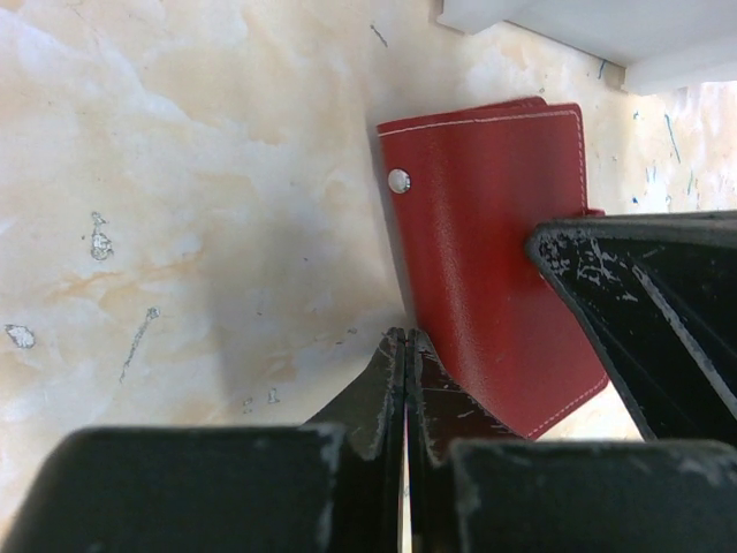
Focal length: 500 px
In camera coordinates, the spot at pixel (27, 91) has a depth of 10.7 centimeters.
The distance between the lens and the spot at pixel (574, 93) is 18.2 centimeters.
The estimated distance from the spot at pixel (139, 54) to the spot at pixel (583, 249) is 12.0 centimeters.
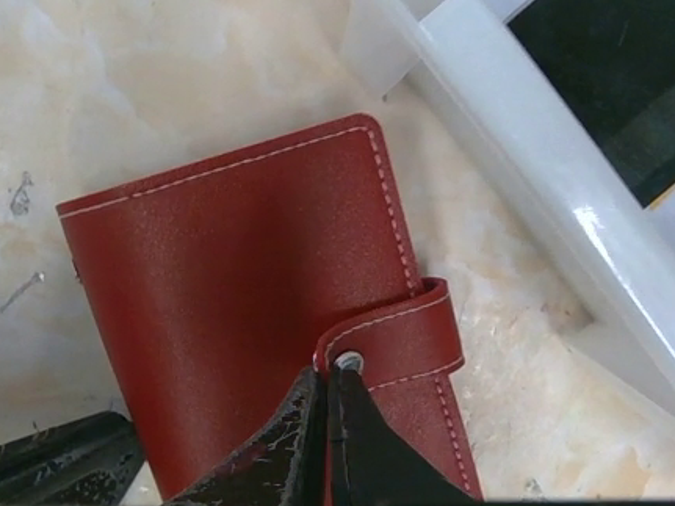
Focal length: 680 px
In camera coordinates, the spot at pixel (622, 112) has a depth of 15.7 centimeters.
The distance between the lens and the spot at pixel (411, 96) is 16.7 centimeters.
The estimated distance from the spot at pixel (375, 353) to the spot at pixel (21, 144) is 9.9 centimeters.
